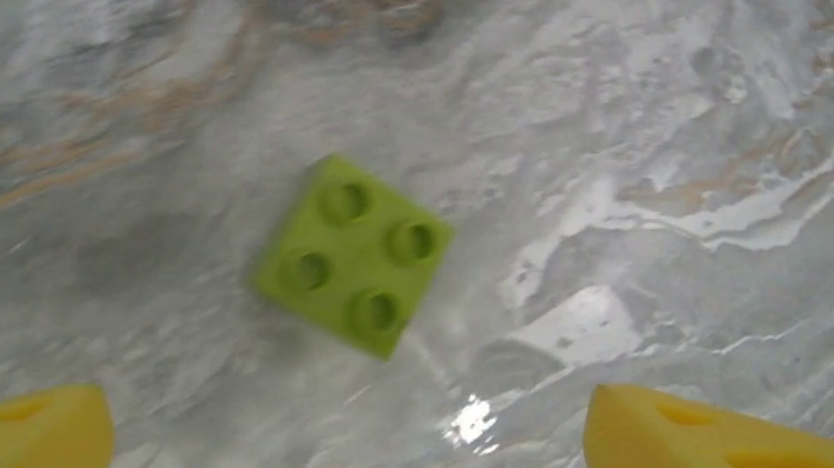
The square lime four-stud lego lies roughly 1.5 inches from the fingertips.
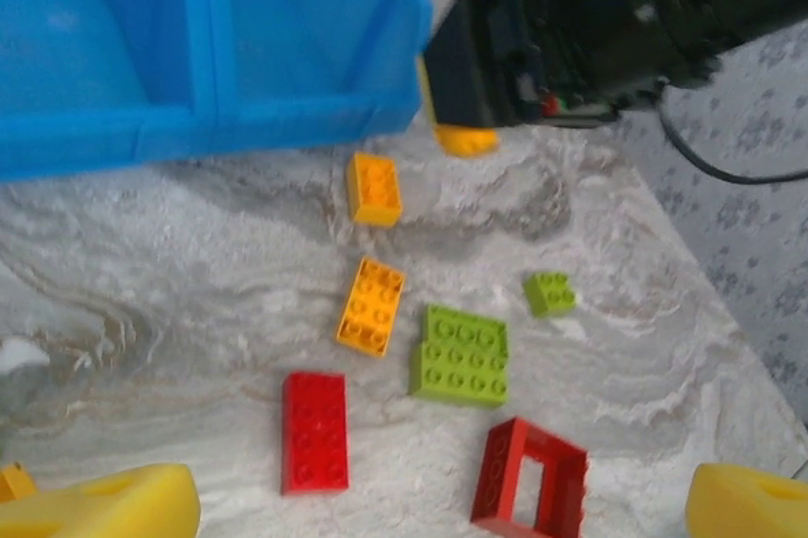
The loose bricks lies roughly 10.2 inches from the fingertips.
